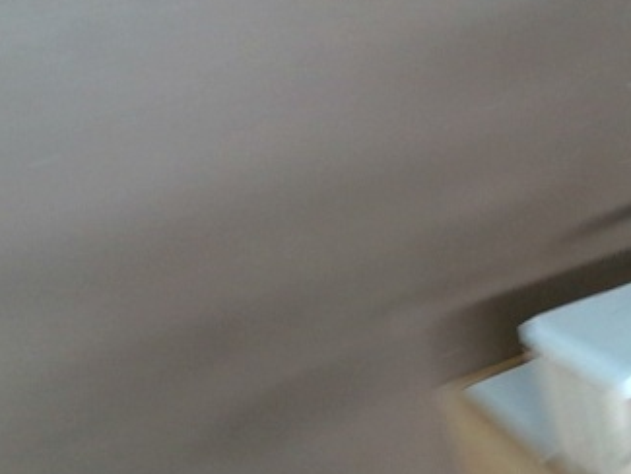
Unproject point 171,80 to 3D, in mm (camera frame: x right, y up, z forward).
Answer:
(-76, 83, 402)

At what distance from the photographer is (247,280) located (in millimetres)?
435

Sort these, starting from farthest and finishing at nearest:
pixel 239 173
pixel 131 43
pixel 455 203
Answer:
pixel 455 203, pixel 239 173, pixel 131 43

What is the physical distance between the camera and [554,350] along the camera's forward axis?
0.345 metres

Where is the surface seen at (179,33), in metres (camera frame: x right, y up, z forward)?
(-0.072, 0.107, 0.398)

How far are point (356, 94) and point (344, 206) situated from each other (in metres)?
0.065

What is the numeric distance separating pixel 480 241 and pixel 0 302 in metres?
0.282

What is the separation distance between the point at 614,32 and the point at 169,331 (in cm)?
32.5

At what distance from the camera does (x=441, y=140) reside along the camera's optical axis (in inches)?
17.71

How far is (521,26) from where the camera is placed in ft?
1.466

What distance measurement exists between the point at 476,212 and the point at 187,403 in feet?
0.687

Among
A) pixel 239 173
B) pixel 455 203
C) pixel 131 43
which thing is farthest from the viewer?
pixel 455 203

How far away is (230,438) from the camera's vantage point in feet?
1.482

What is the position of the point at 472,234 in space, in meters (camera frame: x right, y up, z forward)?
(0.098, 0.002, 0.468)

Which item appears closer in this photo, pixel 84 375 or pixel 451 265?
pixel 84 375

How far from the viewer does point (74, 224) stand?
0.405 m

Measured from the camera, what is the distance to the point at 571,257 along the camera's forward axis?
19.33 inches

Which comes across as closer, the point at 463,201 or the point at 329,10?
the point at 329,10

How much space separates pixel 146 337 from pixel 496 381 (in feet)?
0.712

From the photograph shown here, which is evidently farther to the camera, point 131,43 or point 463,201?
point 463,201

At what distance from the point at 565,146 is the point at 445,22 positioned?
113 millimetres

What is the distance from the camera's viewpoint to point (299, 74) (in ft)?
1.375

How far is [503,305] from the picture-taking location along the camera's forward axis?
1.589ft
